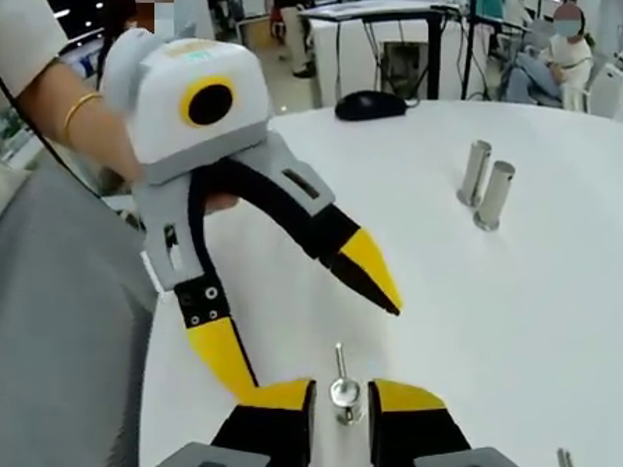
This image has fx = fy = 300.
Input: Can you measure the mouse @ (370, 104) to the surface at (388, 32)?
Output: 63 in
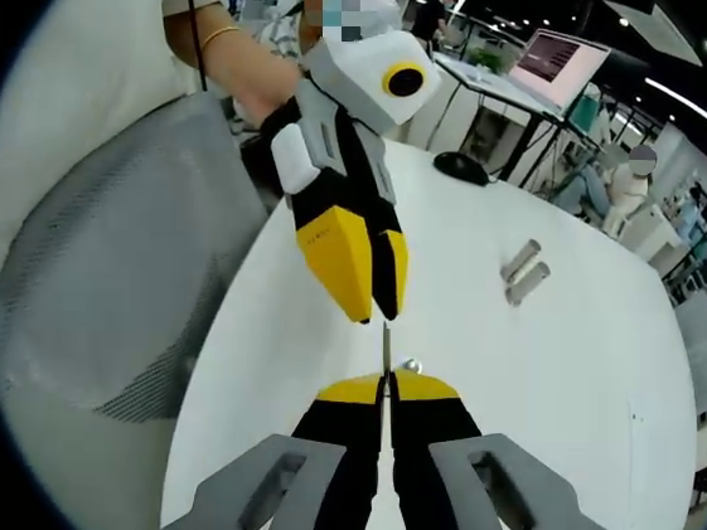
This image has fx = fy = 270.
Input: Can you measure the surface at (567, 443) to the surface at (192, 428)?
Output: 15 in
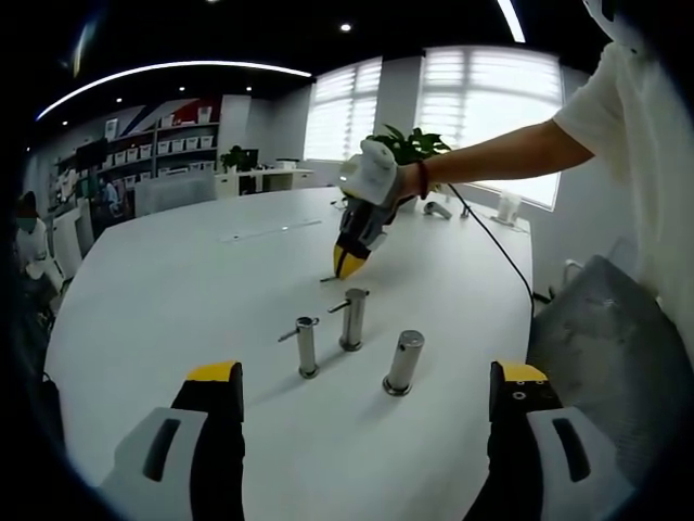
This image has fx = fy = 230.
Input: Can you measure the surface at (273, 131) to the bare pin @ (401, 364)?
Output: 227 in
